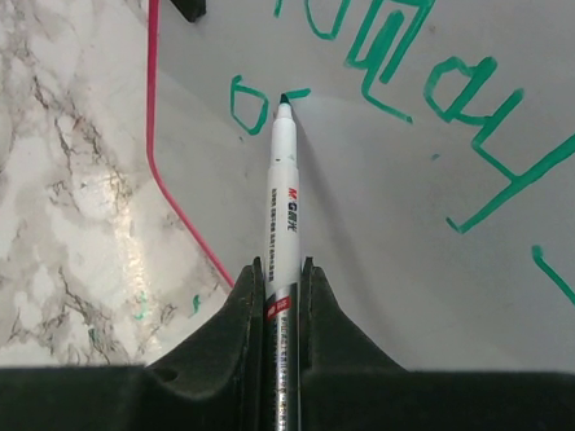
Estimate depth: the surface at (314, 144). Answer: 18cm.
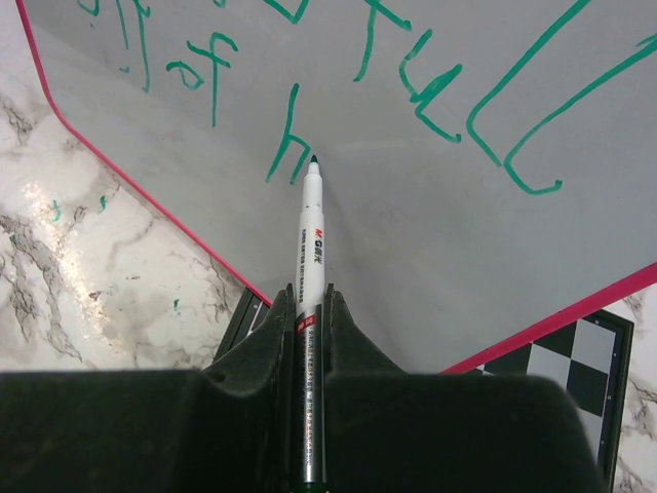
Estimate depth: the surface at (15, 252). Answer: 31cm.
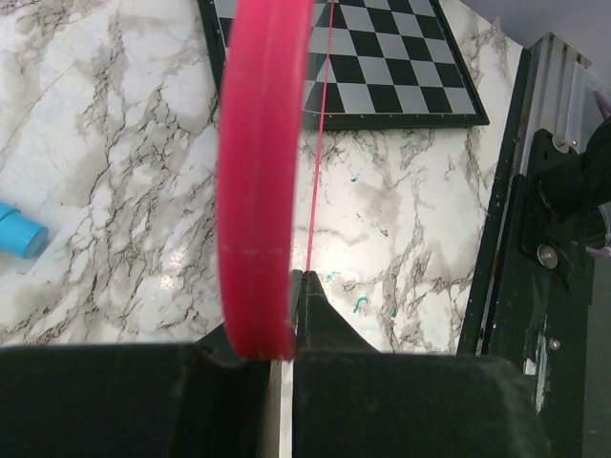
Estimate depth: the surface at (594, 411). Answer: 38cm.
